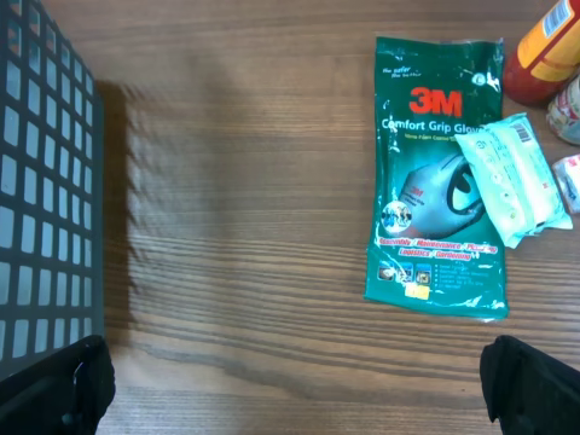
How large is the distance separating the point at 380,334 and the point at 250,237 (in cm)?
16.3

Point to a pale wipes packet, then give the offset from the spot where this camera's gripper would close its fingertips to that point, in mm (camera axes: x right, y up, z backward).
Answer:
(516, 175), offset (215, 74, -272)

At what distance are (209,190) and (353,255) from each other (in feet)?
0.561

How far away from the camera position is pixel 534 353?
8.0cm

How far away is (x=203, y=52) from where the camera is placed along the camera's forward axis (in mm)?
477

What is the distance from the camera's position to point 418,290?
1.219 ft

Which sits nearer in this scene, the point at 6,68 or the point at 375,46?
the point at 6,68

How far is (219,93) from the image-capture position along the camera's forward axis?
0.461 metres

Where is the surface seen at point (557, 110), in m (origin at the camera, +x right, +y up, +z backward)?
(0.274, 0.109, -0.391)

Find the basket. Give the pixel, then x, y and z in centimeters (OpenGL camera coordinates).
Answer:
(0, 181), at (-18.9, 2.3, -25.8)

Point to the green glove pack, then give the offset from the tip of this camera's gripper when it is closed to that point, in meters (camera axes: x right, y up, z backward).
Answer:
(435,181), offset (0.146, 0.070, -0.298)

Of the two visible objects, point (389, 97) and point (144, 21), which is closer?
point (389, 97)

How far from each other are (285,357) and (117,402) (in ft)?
0.569

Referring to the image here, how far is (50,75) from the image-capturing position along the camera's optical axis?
338mm

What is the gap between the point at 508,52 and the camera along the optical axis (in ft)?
1.440

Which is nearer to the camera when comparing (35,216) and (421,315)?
(35,216)

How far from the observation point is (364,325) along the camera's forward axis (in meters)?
0.385

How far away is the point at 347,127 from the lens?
436mm

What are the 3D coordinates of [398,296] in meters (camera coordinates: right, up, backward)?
(0.104, -0.076, -0.373)

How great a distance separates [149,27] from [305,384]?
0.458 m
